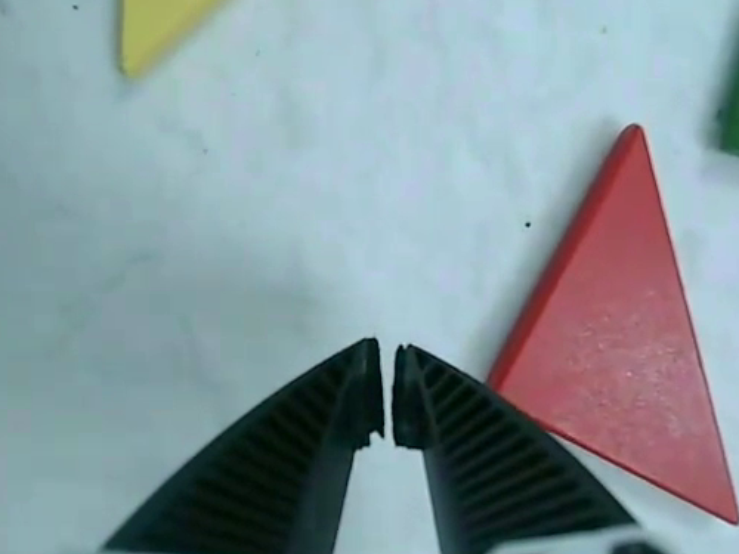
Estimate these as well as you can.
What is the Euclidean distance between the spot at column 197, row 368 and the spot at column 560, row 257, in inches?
3.2 inches
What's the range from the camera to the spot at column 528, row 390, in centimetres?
13.9 centimetres
